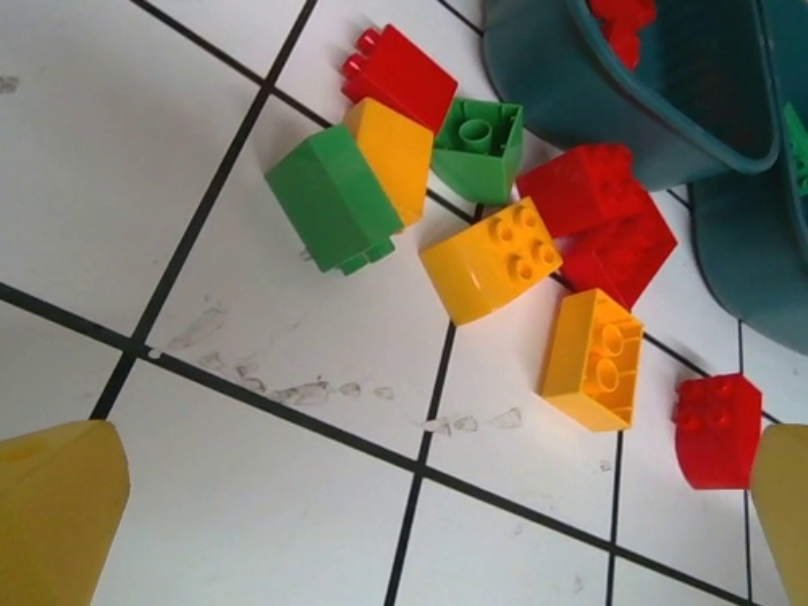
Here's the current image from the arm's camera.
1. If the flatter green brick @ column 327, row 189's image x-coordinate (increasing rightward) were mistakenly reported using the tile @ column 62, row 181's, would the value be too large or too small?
too small
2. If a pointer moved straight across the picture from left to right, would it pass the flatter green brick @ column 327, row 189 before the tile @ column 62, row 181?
no
